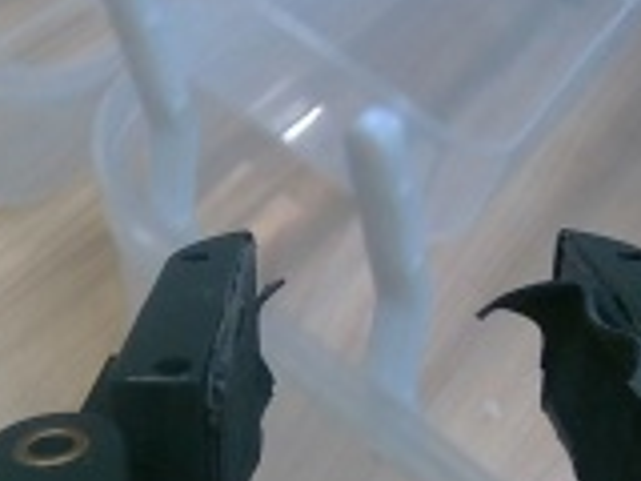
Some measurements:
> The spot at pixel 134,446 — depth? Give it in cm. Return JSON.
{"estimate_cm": 8.0}
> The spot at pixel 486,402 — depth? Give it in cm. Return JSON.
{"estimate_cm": 28.4}
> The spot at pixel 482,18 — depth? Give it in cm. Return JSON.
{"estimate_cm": 39.1}
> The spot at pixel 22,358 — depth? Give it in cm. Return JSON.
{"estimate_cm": 26.4}
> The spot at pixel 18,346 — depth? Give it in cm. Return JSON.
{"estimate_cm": 26.6}
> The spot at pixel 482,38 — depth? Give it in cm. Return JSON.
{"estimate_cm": 38.4}
